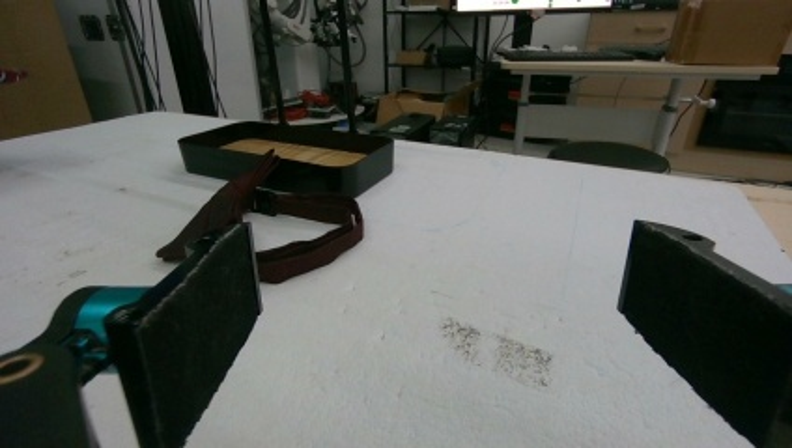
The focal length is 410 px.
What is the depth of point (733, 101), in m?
1.98
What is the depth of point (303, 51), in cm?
309.2
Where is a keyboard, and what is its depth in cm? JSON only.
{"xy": [518, 55], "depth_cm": 143.5}
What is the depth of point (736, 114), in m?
2.00
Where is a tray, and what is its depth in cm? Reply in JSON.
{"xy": [314, 165], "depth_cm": 32.1}
